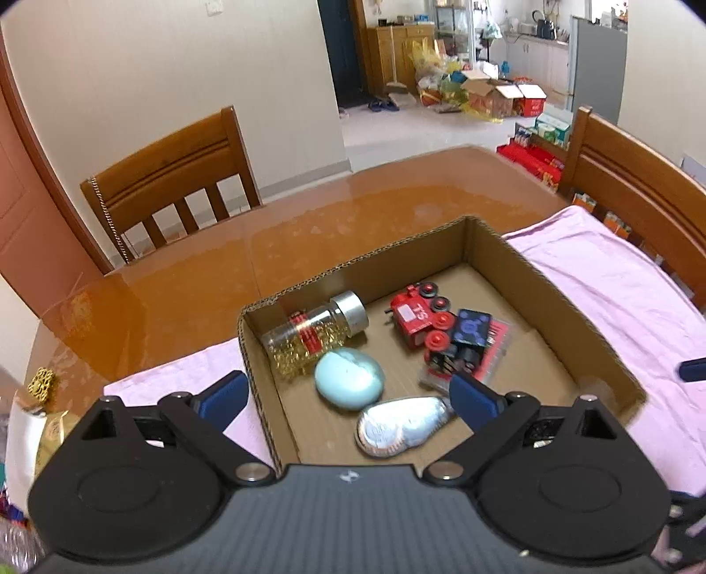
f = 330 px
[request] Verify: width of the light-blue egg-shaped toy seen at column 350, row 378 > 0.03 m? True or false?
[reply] true
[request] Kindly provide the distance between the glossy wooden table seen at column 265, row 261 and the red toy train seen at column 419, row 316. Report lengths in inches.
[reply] 9.1 in
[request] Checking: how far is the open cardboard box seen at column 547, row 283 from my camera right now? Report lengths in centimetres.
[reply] 23.9 cm
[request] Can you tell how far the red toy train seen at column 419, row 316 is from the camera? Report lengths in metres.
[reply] 0.278 m
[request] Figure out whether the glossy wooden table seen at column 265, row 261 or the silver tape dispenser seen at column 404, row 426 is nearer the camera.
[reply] the silver tape dispenser
